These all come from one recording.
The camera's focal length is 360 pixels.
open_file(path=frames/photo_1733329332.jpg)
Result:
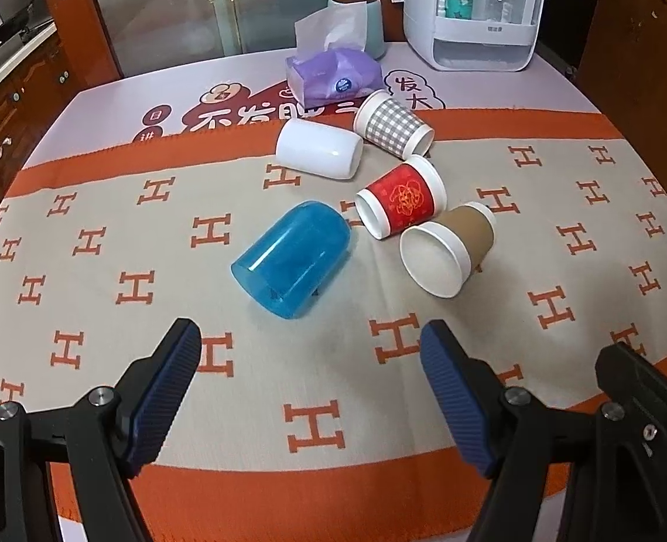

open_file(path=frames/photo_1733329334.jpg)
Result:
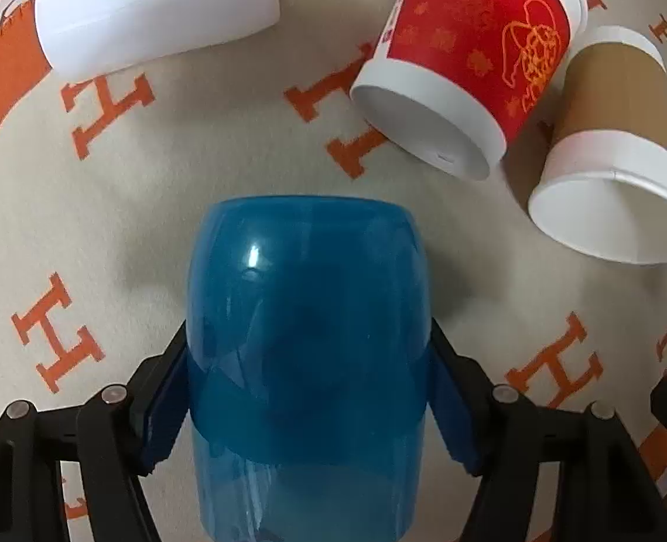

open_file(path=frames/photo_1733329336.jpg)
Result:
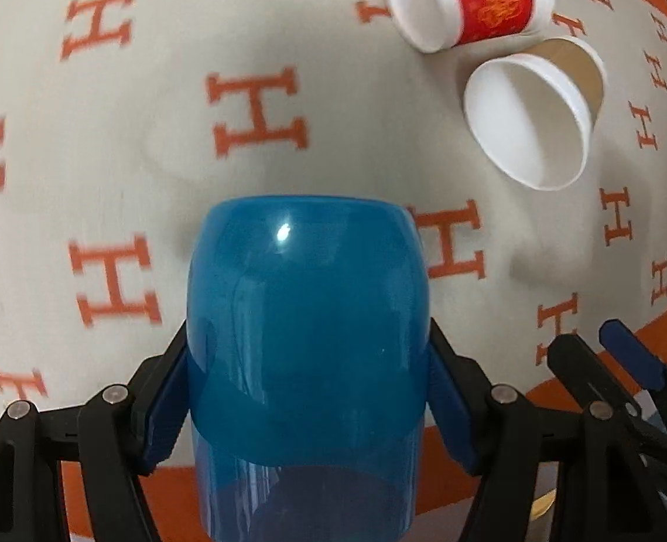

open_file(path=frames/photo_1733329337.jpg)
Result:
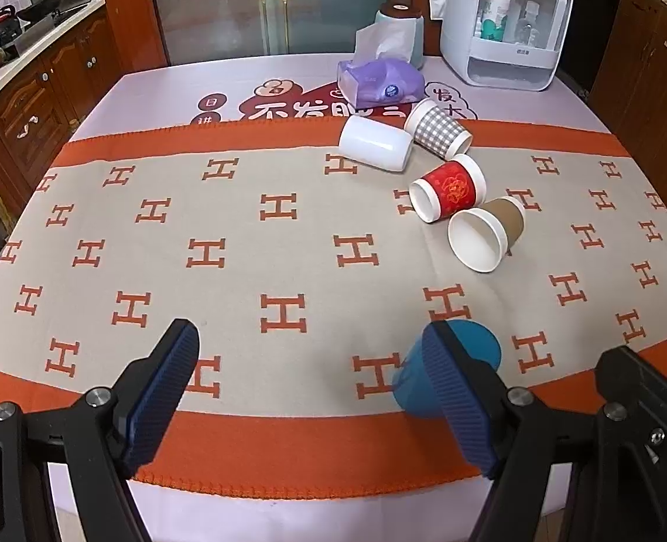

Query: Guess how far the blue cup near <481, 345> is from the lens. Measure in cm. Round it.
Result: 26 cm
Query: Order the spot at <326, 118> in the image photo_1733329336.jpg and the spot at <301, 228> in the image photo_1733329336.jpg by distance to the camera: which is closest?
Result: the spot at <301, 228> in the image photo_1733329336.jpg
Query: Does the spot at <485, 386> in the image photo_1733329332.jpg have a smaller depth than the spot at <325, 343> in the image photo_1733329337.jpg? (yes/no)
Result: yes
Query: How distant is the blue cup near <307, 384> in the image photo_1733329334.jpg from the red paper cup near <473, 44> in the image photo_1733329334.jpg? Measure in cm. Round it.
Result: 10 cm
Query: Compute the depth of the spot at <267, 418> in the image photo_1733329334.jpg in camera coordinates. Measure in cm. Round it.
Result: 8 cm
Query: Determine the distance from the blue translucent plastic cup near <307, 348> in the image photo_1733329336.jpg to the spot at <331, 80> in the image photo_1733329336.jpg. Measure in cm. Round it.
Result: 16 cm
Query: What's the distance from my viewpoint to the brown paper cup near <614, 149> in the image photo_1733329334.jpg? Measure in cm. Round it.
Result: 9 cm
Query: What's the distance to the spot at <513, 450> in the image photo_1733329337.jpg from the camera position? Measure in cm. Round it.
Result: 7 cm
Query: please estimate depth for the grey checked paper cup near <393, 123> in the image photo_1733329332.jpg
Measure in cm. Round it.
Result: 44 cm
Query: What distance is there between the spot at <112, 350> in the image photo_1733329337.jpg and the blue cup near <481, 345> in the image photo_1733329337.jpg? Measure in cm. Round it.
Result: 38 cm
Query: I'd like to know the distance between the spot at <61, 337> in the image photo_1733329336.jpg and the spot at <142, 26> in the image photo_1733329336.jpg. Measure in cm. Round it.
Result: 19 cm
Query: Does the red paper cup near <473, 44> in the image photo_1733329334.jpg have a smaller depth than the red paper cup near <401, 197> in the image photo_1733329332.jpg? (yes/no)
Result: yes
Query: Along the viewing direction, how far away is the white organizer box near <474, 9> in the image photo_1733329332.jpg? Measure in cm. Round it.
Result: 53 cm
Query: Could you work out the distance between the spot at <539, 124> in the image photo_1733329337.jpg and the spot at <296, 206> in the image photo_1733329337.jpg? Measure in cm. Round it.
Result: 55 cm
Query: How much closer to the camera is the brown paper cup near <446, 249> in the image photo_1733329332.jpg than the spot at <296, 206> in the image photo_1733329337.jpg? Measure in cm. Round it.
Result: 15 cm
